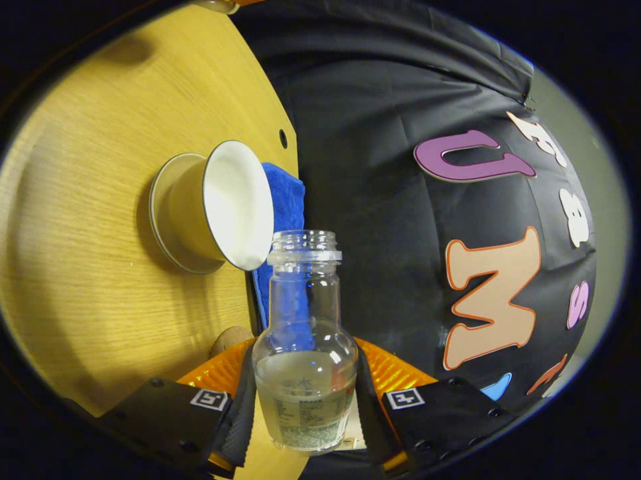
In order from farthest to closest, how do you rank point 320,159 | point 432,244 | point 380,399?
point 320,159 → point 432,244 → point 380,399

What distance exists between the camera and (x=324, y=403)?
0.249 feet

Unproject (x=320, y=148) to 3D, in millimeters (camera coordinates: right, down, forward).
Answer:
(2, -285, 533)

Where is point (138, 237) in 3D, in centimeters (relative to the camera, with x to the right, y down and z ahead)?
(-11.9, -0.3, 10.2)

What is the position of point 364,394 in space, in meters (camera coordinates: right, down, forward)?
(0.022, 0.079, 0.071)

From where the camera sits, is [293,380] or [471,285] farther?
[471,285]

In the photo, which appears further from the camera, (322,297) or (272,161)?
(272,161)

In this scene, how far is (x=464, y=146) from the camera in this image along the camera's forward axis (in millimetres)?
445

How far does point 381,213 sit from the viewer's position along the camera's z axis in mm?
493

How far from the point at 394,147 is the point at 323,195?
238mm

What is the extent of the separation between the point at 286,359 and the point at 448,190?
544 millimetres

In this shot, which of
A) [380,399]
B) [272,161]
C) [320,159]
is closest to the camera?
[380,399]

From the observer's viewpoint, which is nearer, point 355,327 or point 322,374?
point 322,374

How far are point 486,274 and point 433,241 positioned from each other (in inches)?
6.55

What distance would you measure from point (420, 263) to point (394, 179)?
0.785ft

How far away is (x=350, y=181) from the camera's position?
20.46 inches

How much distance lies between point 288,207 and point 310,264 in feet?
0.980

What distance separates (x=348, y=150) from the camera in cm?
51.2

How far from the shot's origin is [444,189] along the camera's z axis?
45.9 cm

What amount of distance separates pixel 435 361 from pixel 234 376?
0.510 metres

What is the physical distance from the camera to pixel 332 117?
0.501 m

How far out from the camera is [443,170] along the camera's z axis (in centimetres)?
42.9

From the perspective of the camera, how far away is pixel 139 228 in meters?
0.104
